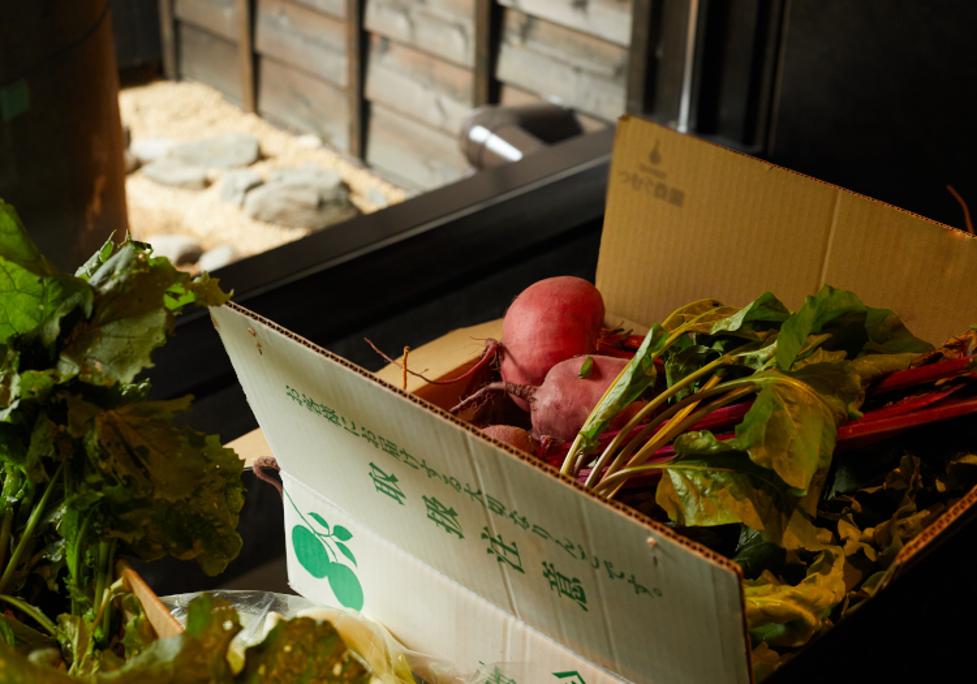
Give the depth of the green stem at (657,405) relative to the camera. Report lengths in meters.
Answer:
Somewhere near 1.035m.
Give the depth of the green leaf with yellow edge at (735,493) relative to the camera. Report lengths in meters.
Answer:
Somewhere near 0.914m.
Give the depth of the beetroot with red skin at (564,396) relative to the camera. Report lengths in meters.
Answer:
Somewhere near 1.116m.
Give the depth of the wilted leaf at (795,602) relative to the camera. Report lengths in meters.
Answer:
Somewhere near 0.915m.
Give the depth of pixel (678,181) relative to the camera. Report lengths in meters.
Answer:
Somewhere near 1.200m.
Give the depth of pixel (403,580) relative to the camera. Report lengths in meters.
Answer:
Somewhere near 1.050m.
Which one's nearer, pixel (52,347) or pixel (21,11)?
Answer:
Should be pixel (52,347).
